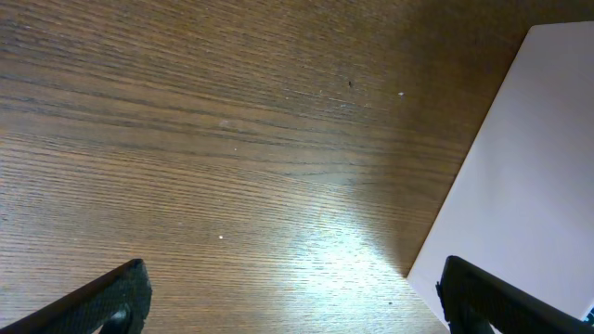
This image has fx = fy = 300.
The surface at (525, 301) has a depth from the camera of 65 millimeters.
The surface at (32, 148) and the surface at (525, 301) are 183 millimeters apart.
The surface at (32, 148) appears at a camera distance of 131 millimeters.
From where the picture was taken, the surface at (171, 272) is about 172 millimeters away.
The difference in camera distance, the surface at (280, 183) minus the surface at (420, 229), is -45 millimeters.
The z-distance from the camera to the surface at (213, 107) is 147 millimeters.
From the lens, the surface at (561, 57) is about 163 millimeters away.
